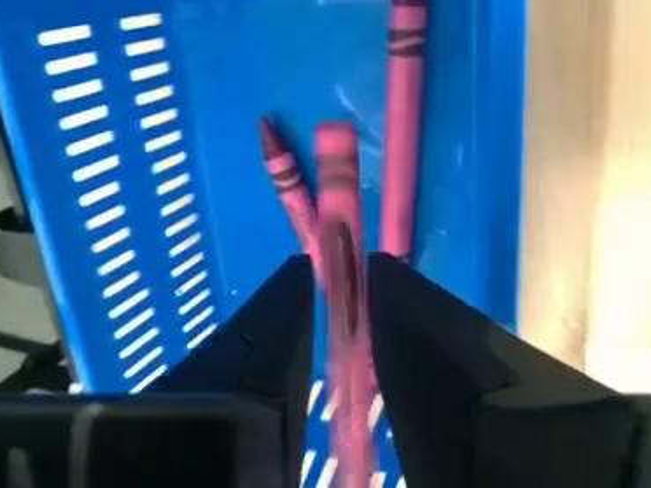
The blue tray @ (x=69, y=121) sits 7.7cm from the gripper's fingertips.
